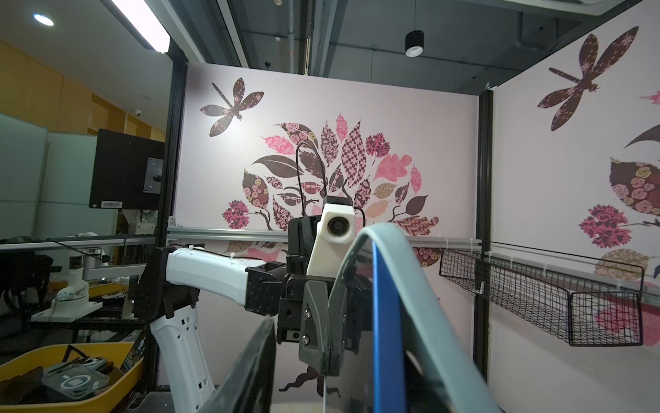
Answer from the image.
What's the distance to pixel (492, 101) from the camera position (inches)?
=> Roughly 31.2 inches from the viewpoint.
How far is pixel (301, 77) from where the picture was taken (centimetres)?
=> I'd estimate 77.8 centimetres.
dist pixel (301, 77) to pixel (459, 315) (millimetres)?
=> The distance is about 929 millimetres.
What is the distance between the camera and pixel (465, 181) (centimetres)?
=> About 81.4 centimetres from the camera.
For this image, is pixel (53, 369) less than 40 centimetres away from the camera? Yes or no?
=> no
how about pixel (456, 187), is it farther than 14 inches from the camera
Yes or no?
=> yes
